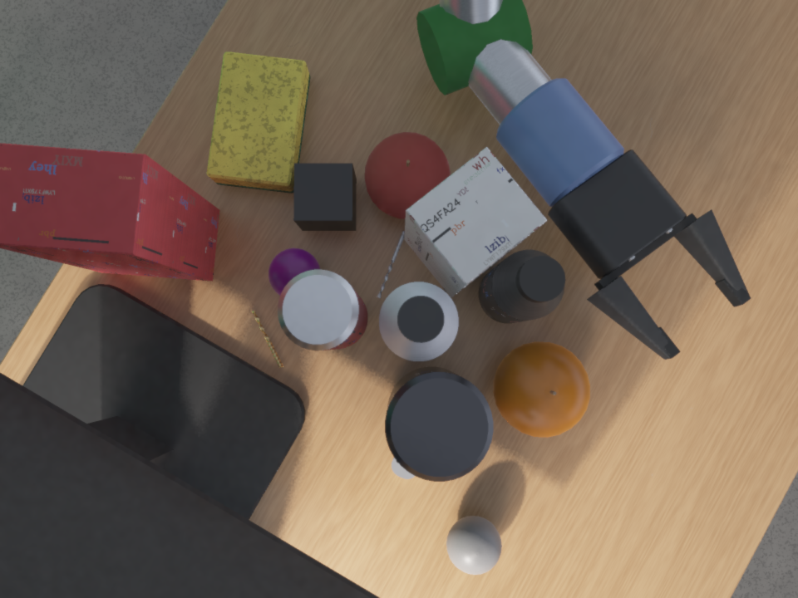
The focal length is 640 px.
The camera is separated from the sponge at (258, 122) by 52.7 centimetres.
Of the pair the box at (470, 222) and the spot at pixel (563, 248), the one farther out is the spot at pixel (563, 248).
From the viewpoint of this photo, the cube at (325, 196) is 50.5 centimetres away.
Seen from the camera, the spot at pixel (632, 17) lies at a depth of 56.3 centimetres.
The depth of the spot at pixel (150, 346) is 53.2 centimetres.
